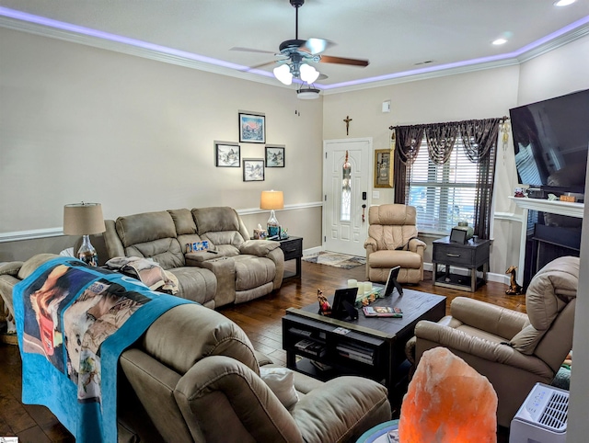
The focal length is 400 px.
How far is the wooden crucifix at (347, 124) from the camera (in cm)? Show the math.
Endpoints: (350, 117), (346, 135)
Actual size ~ 31.5 cm
Size in pixels = sqrt((350 - 346)**2 + (135 - 117)**2) = 18 px
Distance from the camera = focal length * actual size / size in pixels = 400 * 31.5 / 18 = 700.0 cm
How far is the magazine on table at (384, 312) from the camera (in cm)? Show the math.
Endpoints: (362, 311), (402, 312)
Actual size ~ 29.8 cm
Size in pixels = sqrt((402 - 362)**2 + (312 - 311)**2) = 40 px
Distance from the camera = focal length * actual size / size in pixels = 400 * 29.8 / 40 = 298.0 cm
